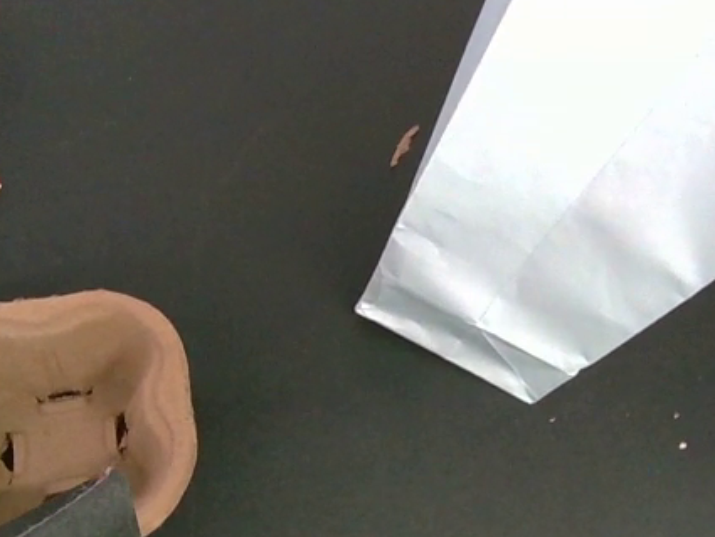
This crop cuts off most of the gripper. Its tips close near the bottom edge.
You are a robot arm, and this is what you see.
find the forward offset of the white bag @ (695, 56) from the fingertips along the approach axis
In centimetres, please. 12.4 cm or so.
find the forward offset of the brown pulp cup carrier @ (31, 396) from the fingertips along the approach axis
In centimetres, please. 15.9 cm or so.
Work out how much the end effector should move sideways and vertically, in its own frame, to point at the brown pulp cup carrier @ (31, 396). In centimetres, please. It's 17.6 cm left and 9.0 cm down.
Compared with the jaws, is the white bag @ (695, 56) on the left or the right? Right, as far as I can tell.
